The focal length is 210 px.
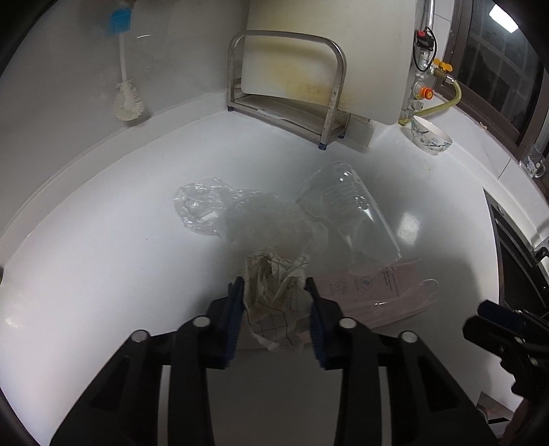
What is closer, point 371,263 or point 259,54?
point 371,263

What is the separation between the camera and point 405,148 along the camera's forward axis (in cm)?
36.4

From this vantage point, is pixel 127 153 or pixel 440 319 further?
pixel 127 153

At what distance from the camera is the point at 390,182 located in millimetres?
271

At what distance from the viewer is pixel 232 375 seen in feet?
0.383

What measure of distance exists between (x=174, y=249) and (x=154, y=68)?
0.899 ft

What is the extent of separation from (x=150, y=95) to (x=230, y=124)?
0.489ft

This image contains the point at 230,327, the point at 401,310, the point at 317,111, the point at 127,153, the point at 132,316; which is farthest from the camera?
the point at 317,111

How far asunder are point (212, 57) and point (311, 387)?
45.6cm

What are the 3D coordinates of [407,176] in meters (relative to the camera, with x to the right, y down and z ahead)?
(0.220, -0.089, 0.291)

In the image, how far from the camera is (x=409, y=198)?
25.6 cm

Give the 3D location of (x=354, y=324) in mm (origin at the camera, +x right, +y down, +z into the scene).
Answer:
(32, 38, 75)

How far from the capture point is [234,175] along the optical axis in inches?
9.42

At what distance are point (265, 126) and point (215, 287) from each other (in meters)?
0.281

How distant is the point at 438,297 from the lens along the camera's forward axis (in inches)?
6.48

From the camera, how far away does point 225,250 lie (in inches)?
6.99

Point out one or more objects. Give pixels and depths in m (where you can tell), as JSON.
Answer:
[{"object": "white counter", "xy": [102, 260], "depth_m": 0.152}, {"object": "flat pink packet", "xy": [370, 291], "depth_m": 0.160}, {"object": "metal rack", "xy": [284, 85], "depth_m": 0.270}, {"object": "bottle brush", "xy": [127, 99], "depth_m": 0.196}, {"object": "clear plastic cup", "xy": [353, 213]}, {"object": "patterned bowl", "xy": [430, 136], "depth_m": 0.334}]

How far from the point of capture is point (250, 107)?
1.091 ft
